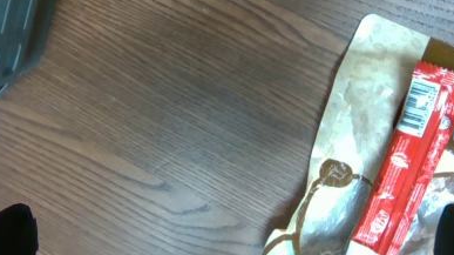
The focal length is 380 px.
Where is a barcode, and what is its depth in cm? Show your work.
Position in the image: (424, 89)
Endpoints: (409, 133), (427, 82)
Apparent size = sqrt((427 - 409)^2 + (133 - 82)^2) = 54 px
Physical size: about 3.2 cm
Distance from the camera = focal length * physical size / apparent size = 380 * 3.2 / 54 = 22.5 cm
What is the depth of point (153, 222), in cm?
31.9
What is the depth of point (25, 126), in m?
0.32
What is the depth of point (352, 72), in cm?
25.8
